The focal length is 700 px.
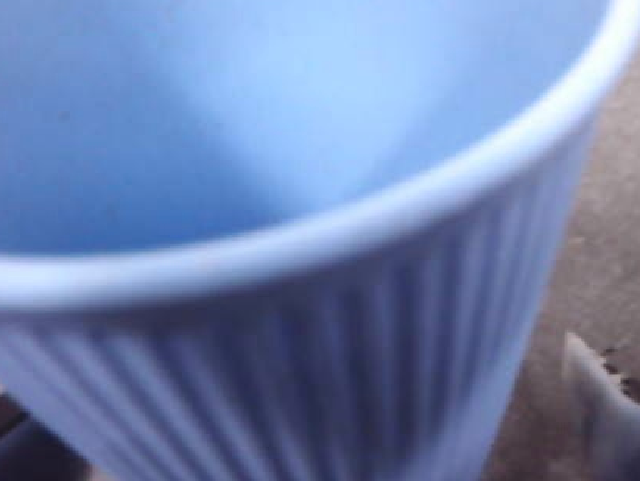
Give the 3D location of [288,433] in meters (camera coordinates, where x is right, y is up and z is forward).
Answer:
(-0.003, -0.017, 0.063)

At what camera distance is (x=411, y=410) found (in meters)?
0.07

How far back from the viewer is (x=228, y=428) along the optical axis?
0.199ft

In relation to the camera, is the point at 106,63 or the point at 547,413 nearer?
the point at 106,63

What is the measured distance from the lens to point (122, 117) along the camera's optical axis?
11.0 centimetres

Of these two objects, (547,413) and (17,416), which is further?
(547,413)

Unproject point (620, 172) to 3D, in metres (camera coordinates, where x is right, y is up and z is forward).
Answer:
(0.083, 0.019, 0.191)

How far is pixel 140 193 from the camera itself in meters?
0.12

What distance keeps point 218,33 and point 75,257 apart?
0.137ft

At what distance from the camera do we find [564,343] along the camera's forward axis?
0.507ft

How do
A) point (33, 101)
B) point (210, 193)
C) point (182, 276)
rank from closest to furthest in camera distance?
point (182, 276), point (33, 101), point (210, 193)

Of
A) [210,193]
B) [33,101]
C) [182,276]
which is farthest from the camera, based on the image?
[210,193]

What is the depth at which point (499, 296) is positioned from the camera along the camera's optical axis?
6.1cm

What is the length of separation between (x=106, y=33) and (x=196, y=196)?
33 mm

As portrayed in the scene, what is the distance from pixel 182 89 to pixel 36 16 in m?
0.03

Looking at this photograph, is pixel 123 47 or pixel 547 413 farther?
pixel 547 413

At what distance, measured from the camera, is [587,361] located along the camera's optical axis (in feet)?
0.42

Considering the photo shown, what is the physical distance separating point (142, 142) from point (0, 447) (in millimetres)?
49

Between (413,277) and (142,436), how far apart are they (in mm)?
30

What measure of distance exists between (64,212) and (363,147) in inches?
1.97

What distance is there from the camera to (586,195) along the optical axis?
0.19 meters

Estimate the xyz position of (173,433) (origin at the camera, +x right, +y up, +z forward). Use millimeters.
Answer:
(-13, -17, 61)

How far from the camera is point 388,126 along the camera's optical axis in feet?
0.38
